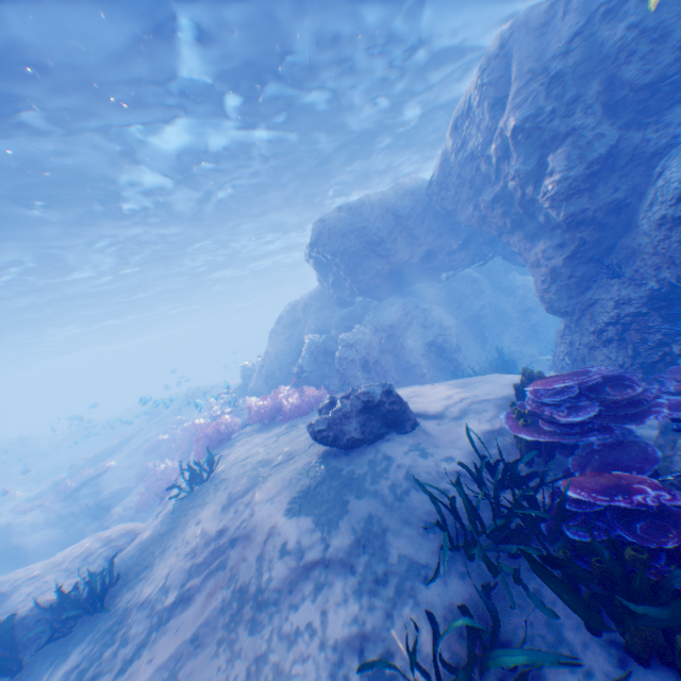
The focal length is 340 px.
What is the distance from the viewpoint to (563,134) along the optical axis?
24.0 ft

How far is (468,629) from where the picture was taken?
3.51m

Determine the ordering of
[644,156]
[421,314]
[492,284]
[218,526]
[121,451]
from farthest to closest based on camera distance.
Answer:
[121,451], [492,284], [421,314], [644,156], [218,526]

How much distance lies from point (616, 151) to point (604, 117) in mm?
726

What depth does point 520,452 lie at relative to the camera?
221 inches

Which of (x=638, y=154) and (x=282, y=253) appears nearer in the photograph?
(x=638, y=154)

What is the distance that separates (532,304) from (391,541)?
17.2 metres

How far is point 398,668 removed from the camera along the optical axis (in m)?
3.38

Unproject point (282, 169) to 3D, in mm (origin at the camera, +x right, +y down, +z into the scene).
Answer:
(-2946, -8675, 17297)

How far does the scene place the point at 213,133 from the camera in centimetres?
1291

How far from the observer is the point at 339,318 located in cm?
1480

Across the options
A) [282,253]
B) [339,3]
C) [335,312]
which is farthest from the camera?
[282,253]

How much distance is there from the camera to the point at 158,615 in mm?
5102

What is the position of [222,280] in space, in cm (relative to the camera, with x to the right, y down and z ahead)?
(-1270, -649, 3678)

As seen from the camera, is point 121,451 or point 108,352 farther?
point 108,352

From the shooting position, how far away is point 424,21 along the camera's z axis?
10.9 m

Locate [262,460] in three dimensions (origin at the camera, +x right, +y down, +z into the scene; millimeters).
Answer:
(-1736, 2657, 7559)

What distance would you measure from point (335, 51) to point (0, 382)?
77.1 meters

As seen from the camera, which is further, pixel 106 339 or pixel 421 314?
pixel 106 339

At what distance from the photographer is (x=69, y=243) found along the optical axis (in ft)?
58.3

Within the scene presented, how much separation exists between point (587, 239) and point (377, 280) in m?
7.21

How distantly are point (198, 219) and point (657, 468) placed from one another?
21.7 meters

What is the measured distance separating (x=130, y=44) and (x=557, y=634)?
13885 millimetres
